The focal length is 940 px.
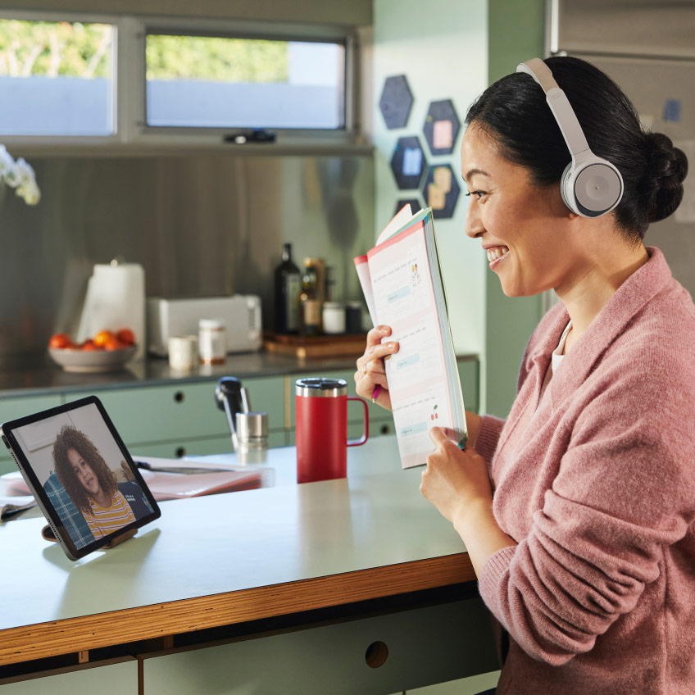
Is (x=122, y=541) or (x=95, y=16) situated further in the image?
(x=95, y=16)

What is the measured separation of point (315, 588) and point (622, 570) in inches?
15.3

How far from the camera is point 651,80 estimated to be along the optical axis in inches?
140

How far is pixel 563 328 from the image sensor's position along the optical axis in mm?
1483

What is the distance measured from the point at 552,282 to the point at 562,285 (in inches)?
0.8

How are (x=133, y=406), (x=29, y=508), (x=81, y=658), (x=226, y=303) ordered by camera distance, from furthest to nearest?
(x=226, y=303), (x=133, y=406), (x=29, y=508), (x=81, y=658)

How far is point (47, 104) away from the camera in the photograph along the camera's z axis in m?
3.60

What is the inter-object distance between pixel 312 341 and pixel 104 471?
2299mm

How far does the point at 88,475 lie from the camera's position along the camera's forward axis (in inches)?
54.4

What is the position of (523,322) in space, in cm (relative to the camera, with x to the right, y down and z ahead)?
(67, -10, 360)

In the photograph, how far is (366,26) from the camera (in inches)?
160

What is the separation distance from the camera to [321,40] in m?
4.06

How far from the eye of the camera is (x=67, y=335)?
12.0ft

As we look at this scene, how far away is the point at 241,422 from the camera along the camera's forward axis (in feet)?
6.48

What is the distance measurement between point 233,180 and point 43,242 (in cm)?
80

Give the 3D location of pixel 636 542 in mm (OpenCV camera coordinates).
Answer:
(322, 218, 1051)

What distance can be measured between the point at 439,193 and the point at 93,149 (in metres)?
1.36

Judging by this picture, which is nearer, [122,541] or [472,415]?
[122,541]

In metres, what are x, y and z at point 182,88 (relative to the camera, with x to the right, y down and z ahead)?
(-0.67, -1.05, 3.83)

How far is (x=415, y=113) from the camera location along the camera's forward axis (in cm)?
383

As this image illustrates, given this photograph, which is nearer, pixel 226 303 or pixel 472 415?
pixel 472 415

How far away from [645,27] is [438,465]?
2705 mm

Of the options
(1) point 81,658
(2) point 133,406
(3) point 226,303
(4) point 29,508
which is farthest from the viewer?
(3) point 226,303
